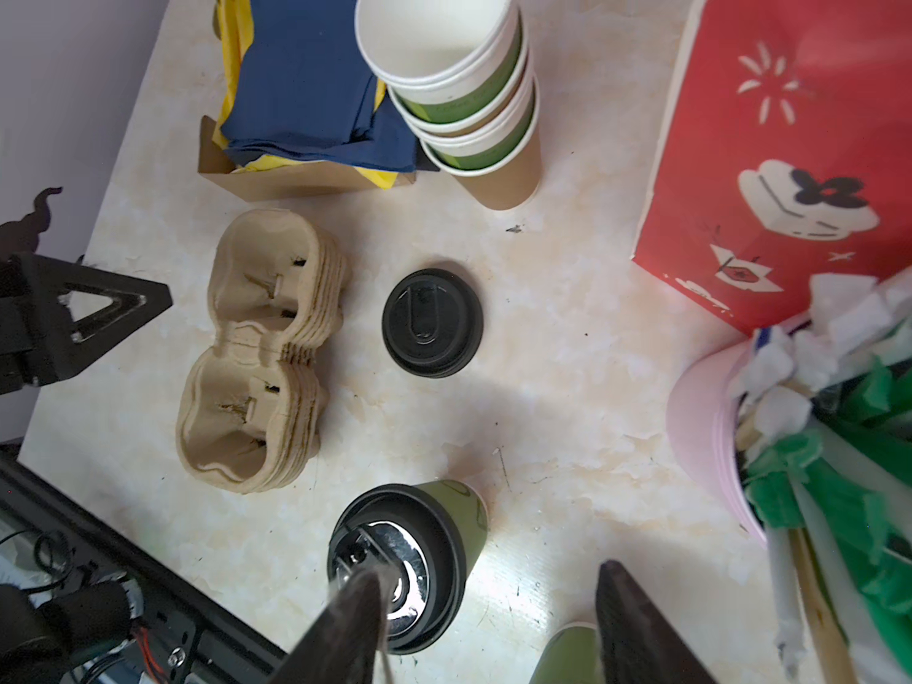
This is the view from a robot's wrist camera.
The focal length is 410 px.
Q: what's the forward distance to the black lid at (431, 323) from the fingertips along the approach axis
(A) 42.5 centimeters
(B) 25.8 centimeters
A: B
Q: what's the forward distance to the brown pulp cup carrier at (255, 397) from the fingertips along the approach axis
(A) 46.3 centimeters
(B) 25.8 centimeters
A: B
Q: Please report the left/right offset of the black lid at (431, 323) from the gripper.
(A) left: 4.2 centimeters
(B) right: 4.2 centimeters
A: A
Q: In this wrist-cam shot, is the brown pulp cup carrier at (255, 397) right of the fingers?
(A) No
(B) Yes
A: A
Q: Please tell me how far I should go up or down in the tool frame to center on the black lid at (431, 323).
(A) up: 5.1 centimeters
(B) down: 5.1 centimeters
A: B
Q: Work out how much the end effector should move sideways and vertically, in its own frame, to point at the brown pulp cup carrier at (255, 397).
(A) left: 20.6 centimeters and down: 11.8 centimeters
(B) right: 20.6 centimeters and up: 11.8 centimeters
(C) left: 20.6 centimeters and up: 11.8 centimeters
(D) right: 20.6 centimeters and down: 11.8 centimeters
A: A
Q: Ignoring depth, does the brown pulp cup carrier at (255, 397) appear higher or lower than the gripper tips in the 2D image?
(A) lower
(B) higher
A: B
